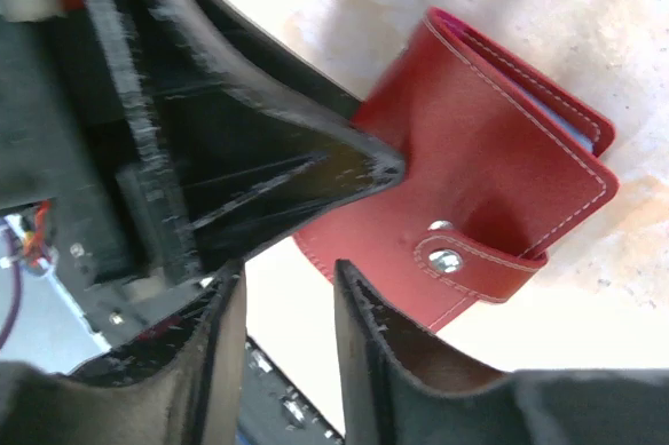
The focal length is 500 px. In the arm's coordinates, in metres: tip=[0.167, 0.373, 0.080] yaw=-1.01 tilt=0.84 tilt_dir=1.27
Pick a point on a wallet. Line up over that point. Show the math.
Wallet: at (501, 140)
Where the gripper would land: (372, 225)
Gap right in the picture: about 0.044 m
Gap up in the picture: about 0.037 m
Picture right, in the arm's axes = (cos(yaw), sin(yaw)) = (cos(-1.01), sin(-1.01)) = (0.532, -0.847)
Picture up, in the arm's axes = (-sin(yaw), cos(yaw)) = (0.847, 0.532)
Move = gap right * picture right + gap up * picture up = 0.044 * (0.532, -0.847) + 0.037 * (0.847, 0.532) = (0.055, -0.018) m
Target = tip + move = (0.167, 0.373) + (0.055, -0.018) = (0.222, 0.355) m
Length of the move = sqrt(0.055^2 + (-0.018)^2) = 0.058 m
Lined up to begin with (within 0.02 m)? 0.058 >= 0.02, so no
